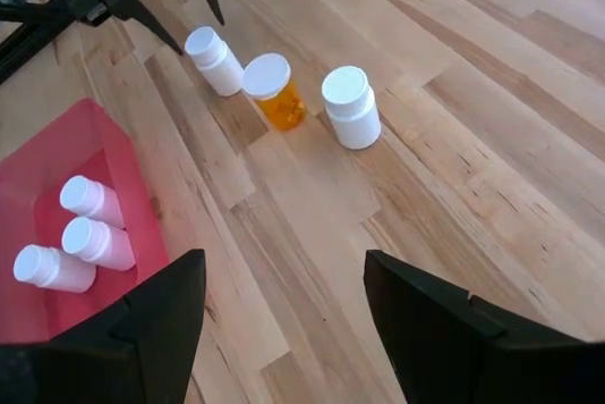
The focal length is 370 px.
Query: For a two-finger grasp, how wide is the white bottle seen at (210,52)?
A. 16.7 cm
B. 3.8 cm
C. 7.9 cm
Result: B. 3.8 cm
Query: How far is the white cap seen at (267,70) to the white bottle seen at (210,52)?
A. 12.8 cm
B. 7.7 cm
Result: B. 7.7 cm
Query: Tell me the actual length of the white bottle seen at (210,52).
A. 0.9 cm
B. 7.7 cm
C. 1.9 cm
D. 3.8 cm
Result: B. 7.7 cm
